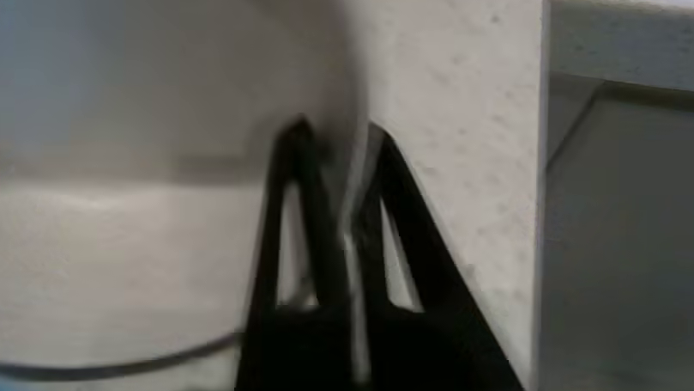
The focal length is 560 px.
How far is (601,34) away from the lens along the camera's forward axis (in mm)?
197

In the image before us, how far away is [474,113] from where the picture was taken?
0.532 ft

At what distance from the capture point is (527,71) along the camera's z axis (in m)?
0.170

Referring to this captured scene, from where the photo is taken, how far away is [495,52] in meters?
0.173

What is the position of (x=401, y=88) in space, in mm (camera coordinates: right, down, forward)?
(16, -32, 165)

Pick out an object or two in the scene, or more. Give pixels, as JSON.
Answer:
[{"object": "bowl", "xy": [82, 80]}]

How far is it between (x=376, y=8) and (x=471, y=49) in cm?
3.4

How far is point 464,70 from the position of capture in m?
0.169

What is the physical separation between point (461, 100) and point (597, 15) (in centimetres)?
6.4

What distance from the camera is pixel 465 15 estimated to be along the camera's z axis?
0.590ft

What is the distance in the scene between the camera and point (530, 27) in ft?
0.585

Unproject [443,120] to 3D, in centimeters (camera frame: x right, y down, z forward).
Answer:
(2.7, -2.1, 16.1)

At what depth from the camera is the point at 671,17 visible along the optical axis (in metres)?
0.186
